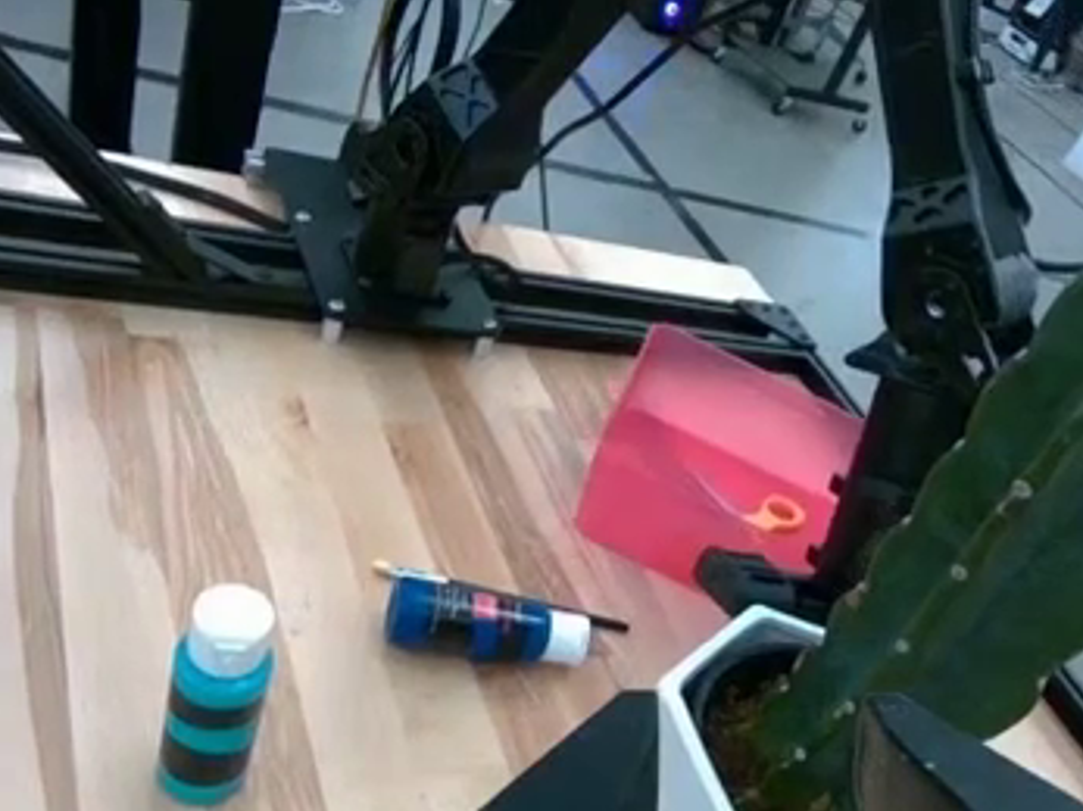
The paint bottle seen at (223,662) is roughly 31 mm across.
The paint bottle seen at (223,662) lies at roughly 358 mm from the camera.
